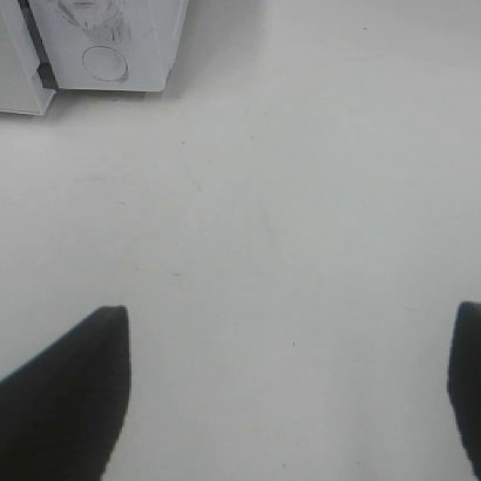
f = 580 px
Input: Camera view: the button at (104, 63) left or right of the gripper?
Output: left
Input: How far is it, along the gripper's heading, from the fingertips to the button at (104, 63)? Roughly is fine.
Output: 401 mm
